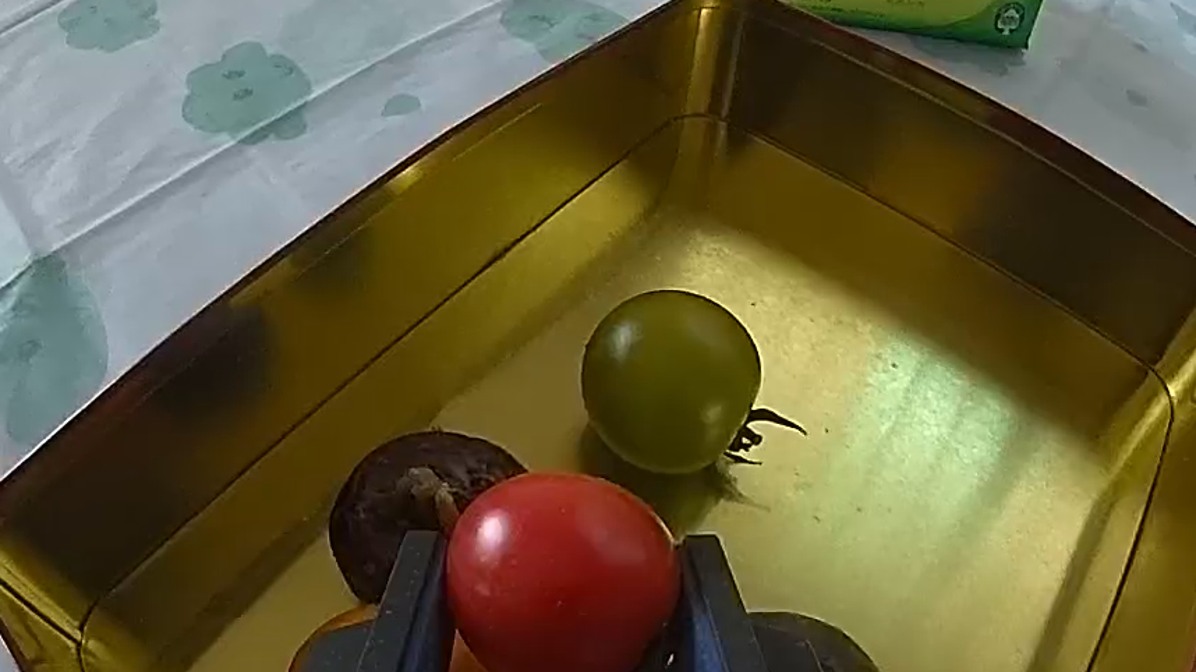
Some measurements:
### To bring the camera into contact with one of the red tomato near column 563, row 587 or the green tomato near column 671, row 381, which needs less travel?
The red tomato.

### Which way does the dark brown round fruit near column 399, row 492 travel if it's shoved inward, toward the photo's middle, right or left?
Right.

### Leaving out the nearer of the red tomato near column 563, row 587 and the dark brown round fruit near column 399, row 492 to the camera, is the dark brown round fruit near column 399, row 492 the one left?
Yes.

